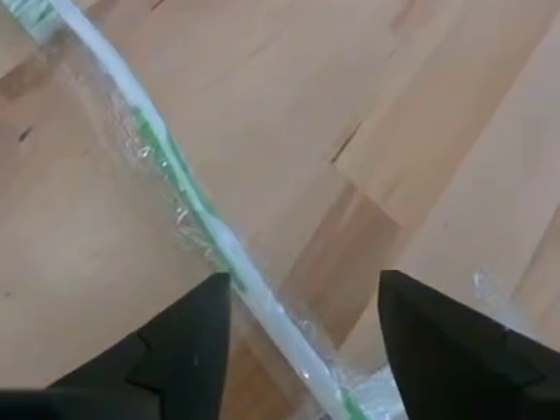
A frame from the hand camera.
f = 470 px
Given the green brush at pixel x=169, y=158 and point x=458, y=237, the farther one from the lens is point x=458, y=237.
Ranking point x=472, y=387 and point x=414, y=162 by depth, the farther comes out as point x=414, y=162.
From the lens, point x=264, y=25 is about 16 centimetres away.
